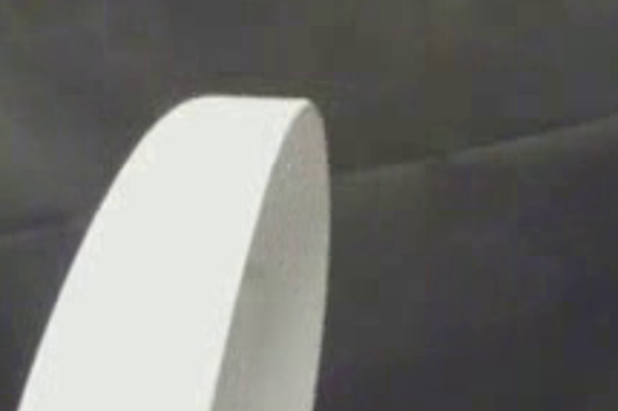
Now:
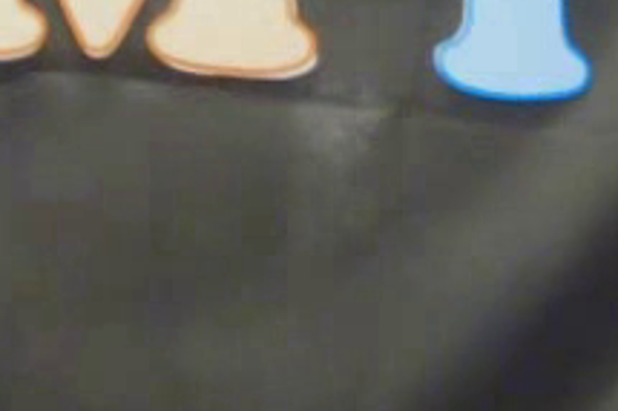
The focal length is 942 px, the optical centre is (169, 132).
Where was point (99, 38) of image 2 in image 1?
out of view
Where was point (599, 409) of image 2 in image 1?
out of view
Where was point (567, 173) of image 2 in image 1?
out of view
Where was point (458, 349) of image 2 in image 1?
out of view
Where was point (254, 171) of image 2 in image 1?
out of view
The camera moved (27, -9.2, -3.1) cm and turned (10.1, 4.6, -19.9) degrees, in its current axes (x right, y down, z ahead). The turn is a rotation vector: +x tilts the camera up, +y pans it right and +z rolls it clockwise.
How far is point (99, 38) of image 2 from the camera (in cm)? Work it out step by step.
Match in image 1: out of view, so can't triangulate
Depth ~ 75.9 cm
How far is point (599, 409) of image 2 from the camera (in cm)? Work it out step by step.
Match in image 1: out of view, so can't triangulate
Depth ~ 74.7 cm
